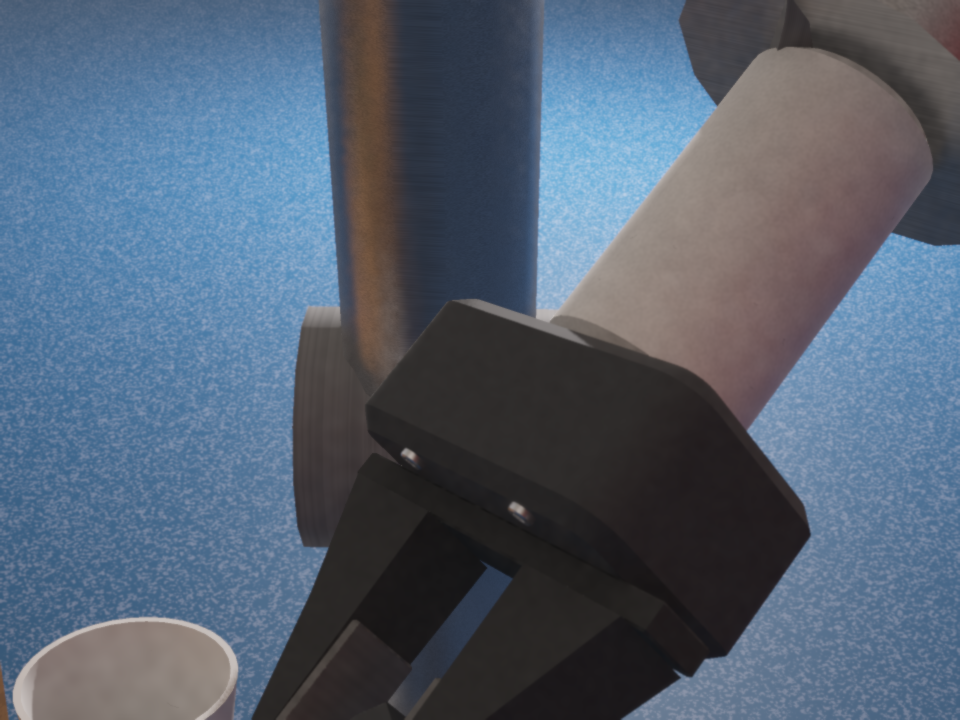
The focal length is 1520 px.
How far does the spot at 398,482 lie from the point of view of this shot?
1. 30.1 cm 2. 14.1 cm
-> 1
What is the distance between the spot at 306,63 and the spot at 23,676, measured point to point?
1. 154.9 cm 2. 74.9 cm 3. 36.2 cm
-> 1
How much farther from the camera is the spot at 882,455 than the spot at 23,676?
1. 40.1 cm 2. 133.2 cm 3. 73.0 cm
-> 1
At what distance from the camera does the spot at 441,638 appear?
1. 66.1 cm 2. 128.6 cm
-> 1
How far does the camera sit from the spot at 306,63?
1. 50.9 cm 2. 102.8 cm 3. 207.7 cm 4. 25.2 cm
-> 3
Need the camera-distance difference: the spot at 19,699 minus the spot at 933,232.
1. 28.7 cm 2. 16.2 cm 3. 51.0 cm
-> 1
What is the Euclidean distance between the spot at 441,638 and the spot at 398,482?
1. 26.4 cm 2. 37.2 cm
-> 2
